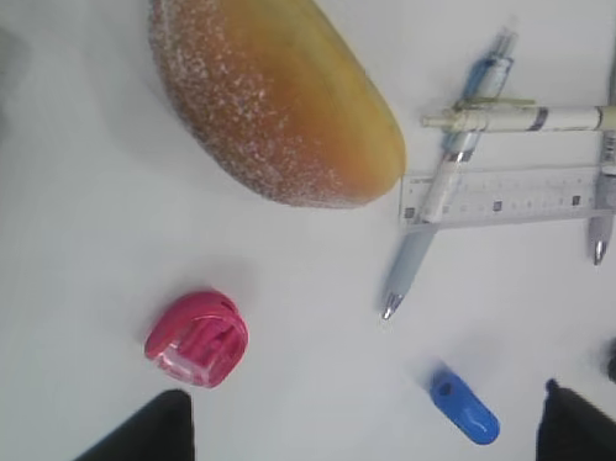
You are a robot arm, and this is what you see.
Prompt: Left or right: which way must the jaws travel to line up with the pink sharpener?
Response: Left

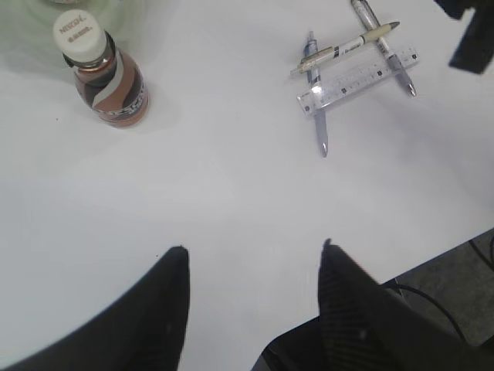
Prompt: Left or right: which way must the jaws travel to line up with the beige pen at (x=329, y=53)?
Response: Right

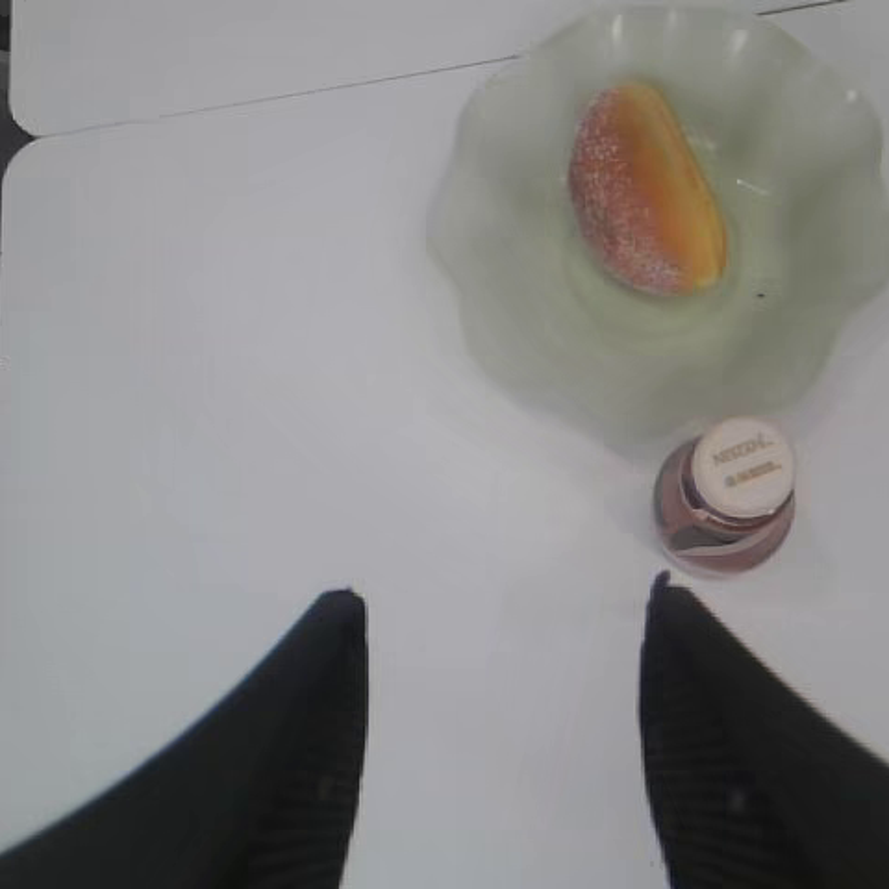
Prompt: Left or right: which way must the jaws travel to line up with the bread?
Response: Right

